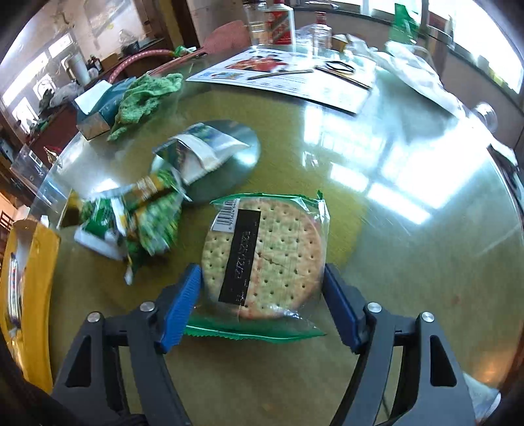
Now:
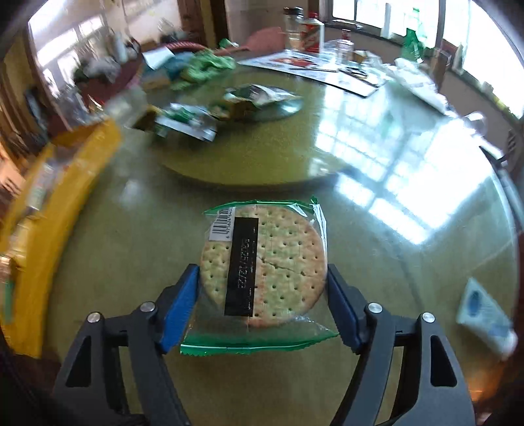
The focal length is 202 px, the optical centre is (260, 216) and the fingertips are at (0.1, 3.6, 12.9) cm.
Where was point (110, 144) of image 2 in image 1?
[49, 252]
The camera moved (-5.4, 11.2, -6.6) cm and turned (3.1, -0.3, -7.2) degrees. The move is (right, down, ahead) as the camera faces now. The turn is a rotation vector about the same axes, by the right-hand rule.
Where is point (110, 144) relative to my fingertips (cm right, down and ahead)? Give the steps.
In image 1: (49, 252)
Lens distortion: too large to triangulate
Estimated depth ≈ 19.3 cm
Right of the camera ≈ -19.2 cm
Down from the camera ≈ -9.1 cm
From the fingertips = (right, down, depth) - fingertips = (-19.2, -9.1, 19.3) - (0.1, 3.6, 12.9) = (-19.3, -12.7, 6.4) cm
Would closing now pinch that exact spot? no
